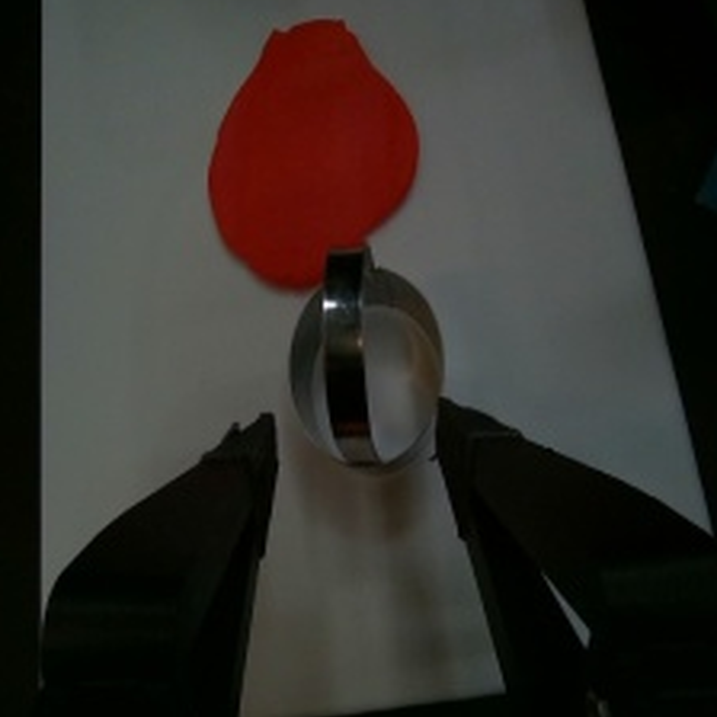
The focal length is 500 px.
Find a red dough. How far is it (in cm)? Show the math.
Pixel: (318, 148)
Opposite edges: (239, 94), (378, 222)
Size in pixels = sqrt((378 - 239)^2 + (222 - 94)^2) = 189 px
Actual size: about 8.6 cm
Distance = focal length * actual size / size in pixels = 500 * 8.6 / 189 = 22.8 cm
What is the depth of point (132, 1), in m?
0.29
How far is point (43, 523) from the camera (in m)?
0.24
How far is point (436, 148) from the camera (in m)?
0.23
